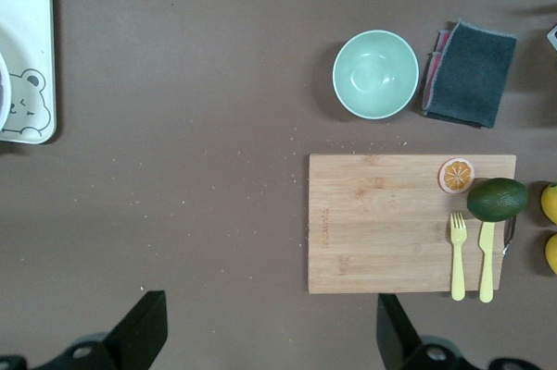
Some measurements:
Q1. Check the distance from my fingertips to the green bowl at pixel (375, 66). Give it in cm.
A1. ~44.0 centimeters.

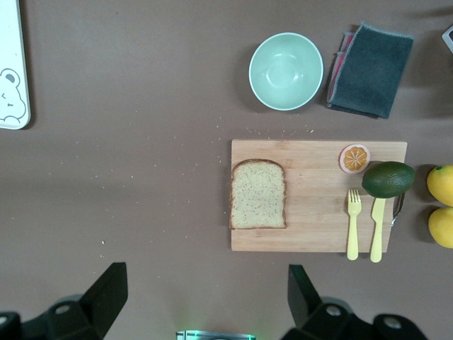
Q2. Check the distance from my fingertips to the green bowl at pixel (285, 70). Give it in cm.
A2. ~40.7 centimeters.

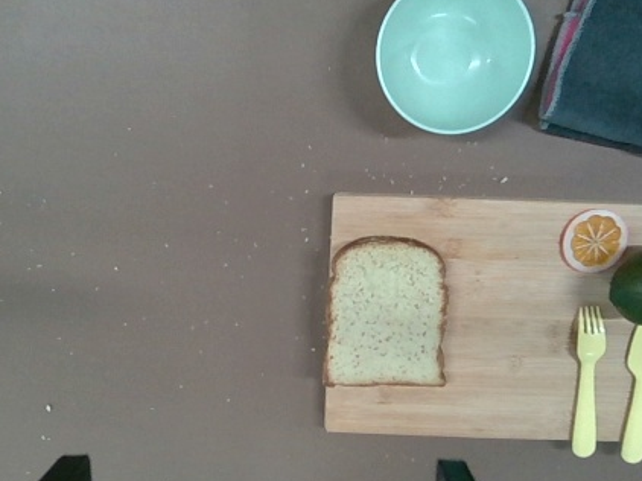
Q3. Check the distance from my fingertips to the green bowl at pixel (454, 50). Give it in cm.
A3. ~41.2 centimeters.

